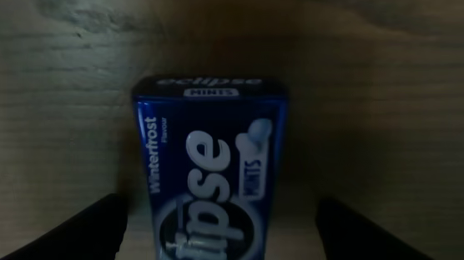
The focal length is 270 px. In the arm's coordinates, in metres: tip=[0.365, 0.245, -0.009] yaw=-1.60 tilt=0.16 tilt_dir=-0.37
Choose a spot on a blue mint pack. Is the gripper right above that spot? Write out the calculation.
Blue mint pack: pixel (212, 118)
Going straight down, the gripper lands at: (225, 196)
Gap right in the picture ≈ -0.005 m
Gap up in the picture ≈ 0.038 m
Picture right, in the arm's axes = (cos(yaw), sin(yaw)) = (cos(-1.60), sin(-1.60)) = (-0.029, -1.000)
Picture up, in the arm's axes = (-sin(yaw), cos(yaw)) = (1.000, -0.029)
Move = gap right · picture right + gap up · picture up = -0.005 · (-0.029, -1.000) + 0.038 · (1.000, -0.029) = (0.038, 0.004) m
Goal = tip + move = (0.365, 0.245) + (0.038, 0.004) = (0.403, 0.249) m
Length of the move = √(0.038² + 0.004²) = 0.038 m
Lined up (within 0.02 m)? 0.038 ≥ 0.02, so no
